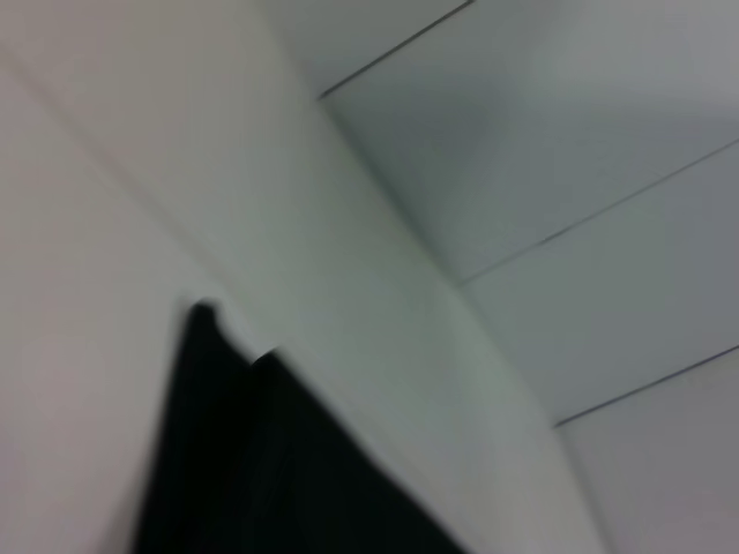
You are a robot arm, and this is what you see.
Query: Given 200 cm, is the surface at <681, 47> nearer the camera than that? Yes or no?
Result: Yes
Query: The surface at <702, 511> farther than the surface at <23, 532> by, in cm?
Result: 86.4 cm
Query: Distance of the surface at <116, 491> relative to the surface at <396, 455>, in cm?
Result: 27.1 cm
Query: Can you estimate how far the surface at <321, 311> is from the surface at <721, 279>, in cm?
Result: 86.2 cm
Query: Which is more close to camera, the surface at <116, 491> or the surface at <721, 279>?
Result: The surface at <116, 491>
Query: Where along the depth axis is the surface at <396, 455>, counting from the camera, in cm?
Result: 47.9 cm
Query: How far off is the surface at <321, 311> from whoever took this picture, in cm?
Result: 49.1 cm
